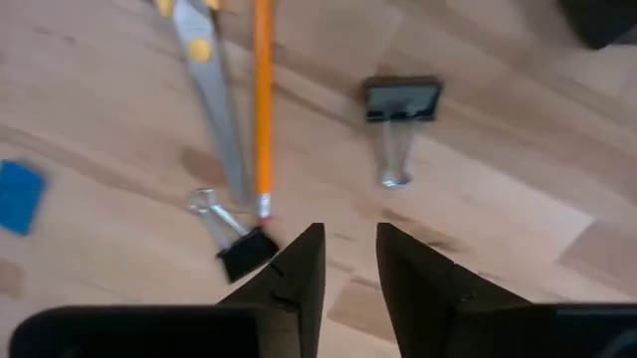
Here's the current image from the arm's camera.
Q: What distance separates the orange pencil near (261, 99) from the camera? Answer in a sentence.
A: The distance from the camera to the orange pencil near (261, 99) is 15.2 centimetres.
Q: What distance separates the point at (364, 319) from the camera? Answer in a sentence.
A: The distance from the camera to the point at (364, 319) is 20.7 centimetres.
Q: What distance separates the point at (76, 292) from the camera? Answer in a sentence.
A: The distance from the camera to the point at (76, 292) is 20.7 centimetres.
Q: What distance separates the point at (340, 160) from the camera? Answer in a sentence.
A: The distance from the camera to the point at (340, 160) is 16.5 centimetres.
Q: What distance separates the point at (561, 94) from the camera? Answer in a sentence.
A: The distance from the camera to the point at (561, 94) is 14.9 centimetres.
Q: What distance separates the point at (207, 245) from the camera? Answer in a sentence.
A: The distance from the camera to the point at (207, 245) is 18.9 centimetres.
